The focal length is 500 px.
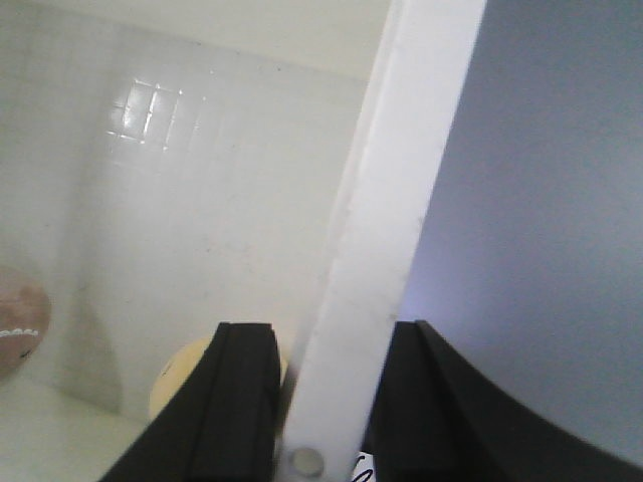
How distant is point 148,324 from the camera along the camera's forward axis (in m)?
0.338

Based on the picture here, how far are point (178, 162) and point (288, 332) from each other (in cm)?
13.7

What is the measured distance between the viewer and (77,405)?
0.337m

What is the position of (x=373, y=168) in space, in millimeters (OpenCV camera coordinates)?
(9, -10, 86)

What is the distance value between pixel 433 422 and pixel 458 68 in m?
0.060

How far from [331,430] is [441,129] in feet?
0.177

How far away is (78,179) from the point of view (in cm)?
35.1

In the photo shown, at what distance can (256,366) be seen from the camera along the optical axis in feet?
0.307

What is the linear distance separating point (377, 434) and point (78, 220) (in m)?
0.318

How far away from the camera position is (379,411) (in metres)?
0.092

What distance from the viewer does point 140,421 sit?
1.086 feet

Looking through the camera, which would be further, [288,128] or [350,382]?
[288,128]

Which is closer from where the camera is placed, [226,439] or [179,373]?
[226,439]

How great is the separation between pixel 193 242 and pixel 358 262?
0.269 metres

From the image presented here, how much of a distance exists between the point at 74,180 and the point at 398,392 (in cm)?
32.8

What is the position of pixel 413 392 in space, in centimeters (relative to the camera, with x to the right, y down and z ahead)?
(1.6, 3.0, 8.8)

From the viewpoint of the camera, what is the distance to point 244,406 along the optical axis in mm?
82

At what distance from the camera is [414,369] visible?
9.4 cm

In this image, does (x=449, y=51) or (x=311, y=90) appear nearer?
(x=449, y=51)

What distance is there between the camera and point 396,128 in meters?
0.086

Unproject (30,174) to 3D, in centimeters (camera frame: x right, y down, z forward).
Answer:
(-20.7, -3.6, 35.7)
